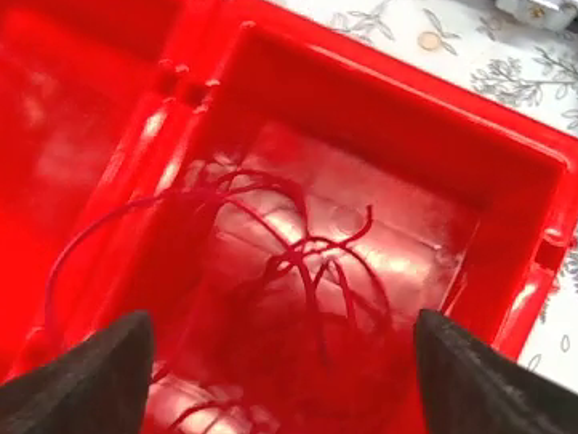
distance from camera to the point at (548,160): 181 millimetres
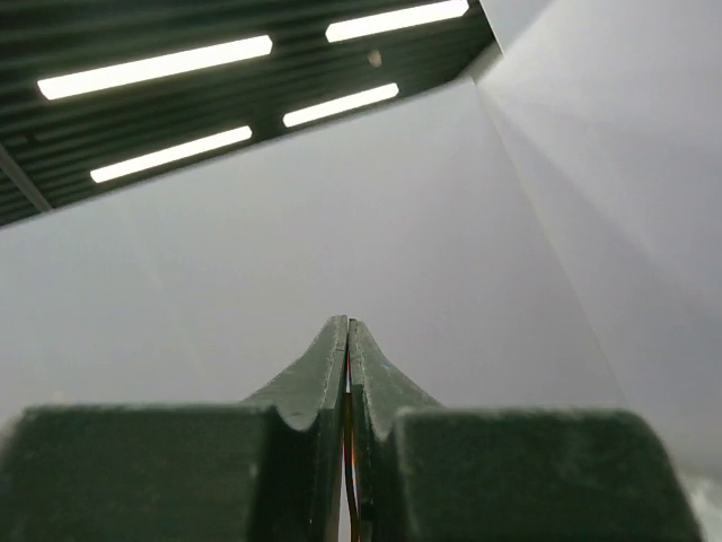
distance from camera to the point at (75,178): 2784 millimetres
